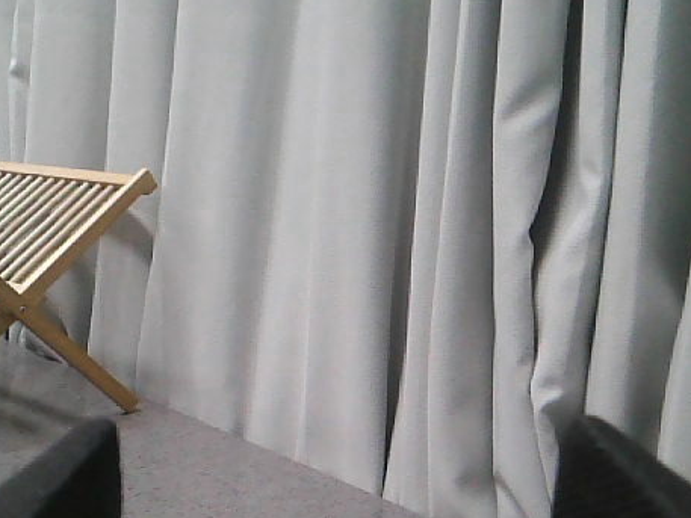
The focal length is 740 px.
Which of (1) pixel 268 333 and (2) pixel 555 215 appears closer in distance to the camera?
(2) pixel 555 215

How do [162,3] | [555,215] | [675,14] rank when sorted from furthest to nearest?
[162,3]
[555,215]
[675,14]

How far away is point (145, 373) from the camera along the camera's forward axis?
89.2 cm

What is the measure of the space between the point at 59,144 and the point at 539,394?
72.2cm

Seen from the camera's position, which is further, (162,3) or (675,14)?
(162,3)

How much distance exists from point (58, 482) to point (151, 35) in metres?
0.84

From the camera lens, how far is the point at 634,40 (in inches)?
19.70

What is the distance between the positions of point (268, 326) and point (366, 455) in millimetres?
180

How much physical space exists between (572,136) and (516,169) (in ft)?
0.15

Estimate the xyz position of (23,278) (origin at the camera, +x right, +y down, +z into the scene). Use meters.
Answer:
(-0.330, 0.020, 0.765)

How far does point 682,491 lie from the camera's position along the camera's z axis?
0.295 feet

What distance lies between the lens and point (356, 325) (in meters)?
0.68

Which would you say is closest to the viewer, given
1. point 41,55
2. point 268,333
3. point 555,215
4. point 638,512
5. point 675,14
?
point 638,512

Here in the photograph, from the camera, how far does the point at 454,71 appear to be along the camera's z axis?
58.9cm

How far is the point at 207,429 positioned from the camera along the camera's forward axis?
80.7 centimetres

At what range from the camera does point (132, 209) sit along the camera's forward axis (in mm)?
890

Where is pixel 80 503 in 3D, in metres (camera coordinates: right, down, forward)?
(-0.034, 0.031, 0.096)

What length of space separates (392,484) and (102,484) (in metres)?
0.60

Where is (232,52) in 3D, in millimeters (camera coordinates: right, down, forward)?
(-119, -217, 782)

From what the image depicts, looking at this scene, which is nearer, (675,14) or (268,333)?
(675,14)

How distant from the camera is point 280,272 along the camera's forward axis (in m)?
0.78

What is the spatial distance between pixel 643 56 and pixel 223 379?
53.4 cm

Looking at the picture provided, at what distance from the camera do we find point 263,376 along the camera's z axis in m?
0.78
